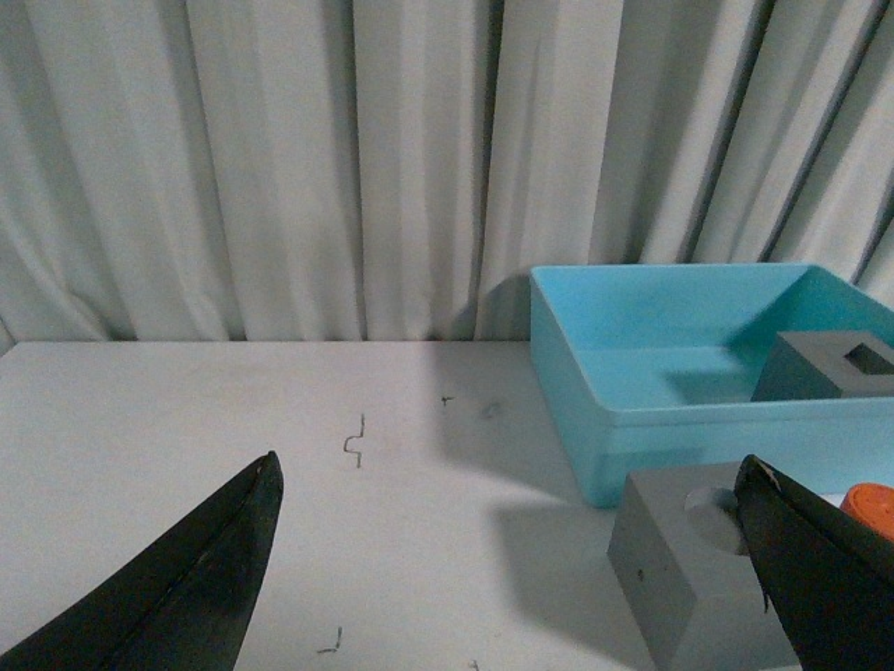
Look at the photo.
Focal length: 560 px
**Question:** up or down, gripper frame, gripper line to the round-recess cube at (699, 579), how far
Give it in cm. Roughly is fine. Leave out the unit. Positive means down.
**Answer:** 17

**Question:** Where is the round-recess cube at (699, 579) left-right relative to the gripper fingers, and how far, in cm? Roughly is fine. Leave out the unit. Use signs: + is right.
**Answer:** 12

**Question:** What's the approach-axis offset to the round-recess cube at (699, 579) from the fingertips, in cm? Roughly is fine. Leave out the unit.
**Answer:** 10

